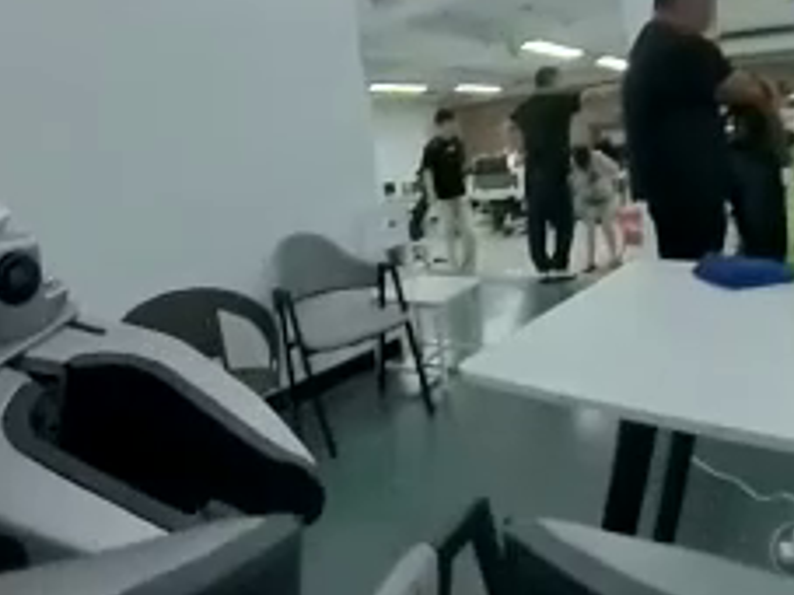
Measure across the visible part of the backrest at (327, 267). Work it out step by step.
True span: about 42.5 cm
Edge pixels: (278, 267), (379, 267)
Apparent span = 379 - 278 = 101 px
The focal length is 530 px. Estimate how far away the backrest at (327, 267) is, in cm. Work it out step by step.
Distance from the camera = focal length * true span / apparent span = 530 * 42.5 / 101 = 223.0 cm
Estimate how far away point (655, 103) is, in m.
1.628
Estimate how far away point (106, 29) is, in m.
1.580
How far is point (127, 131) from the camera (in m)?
1.657
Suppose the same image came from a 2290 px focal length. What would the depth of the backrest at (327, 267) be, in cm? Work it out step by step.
Distance from the camera = focal length * true span / apparent span = 2290 * 42.5 / 101 = 963.6 cm
